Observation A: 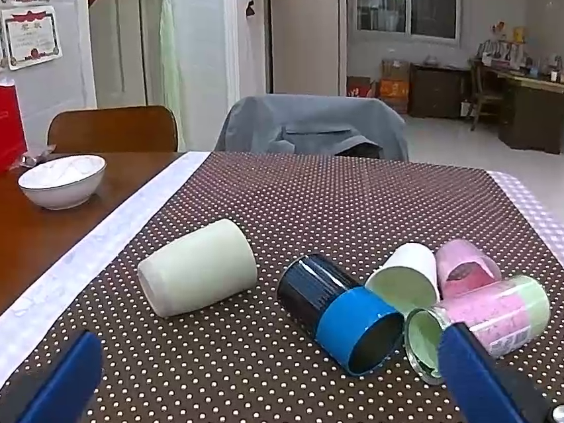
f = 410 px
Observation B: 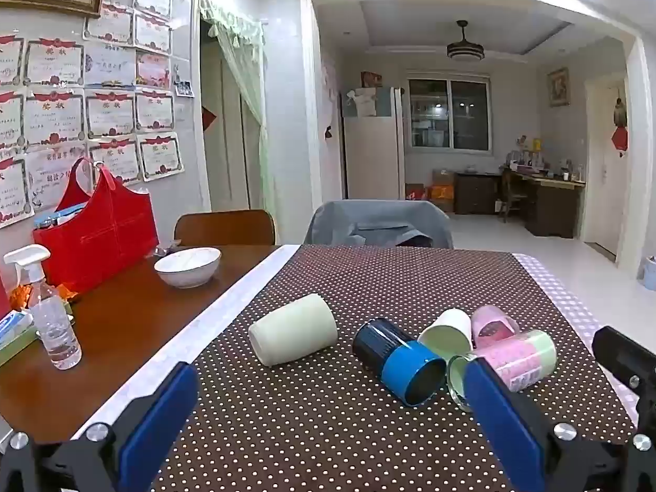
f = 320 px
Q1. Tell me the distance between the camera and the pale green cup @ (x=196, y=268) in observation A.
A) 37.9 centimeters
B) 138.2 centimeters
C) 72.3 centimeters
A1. A)

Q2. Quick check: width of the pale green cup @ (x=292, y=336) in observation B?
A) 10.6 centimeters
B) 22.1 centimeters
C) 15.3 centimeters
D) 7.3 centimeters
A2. D)

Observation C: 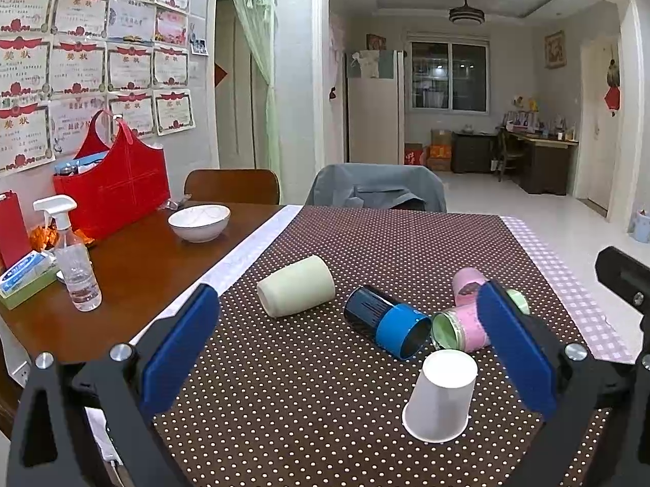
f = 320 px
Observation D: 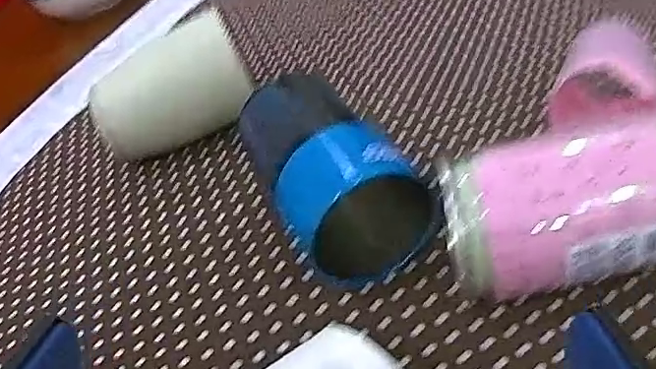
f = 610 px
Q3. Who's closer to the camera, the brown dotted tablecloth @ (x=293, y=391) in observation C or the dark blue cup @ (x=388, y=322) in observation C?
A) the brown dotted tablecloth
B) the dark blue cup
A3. A)

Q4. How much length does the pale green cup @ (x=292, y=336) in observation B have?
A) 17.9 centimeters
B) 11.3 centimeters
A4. B)

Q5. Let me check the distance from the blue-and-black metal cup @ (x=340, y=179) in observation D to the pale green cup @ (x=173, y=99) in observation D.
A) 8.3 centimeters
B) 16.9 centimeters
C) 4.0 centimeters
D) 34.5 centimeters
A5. B)

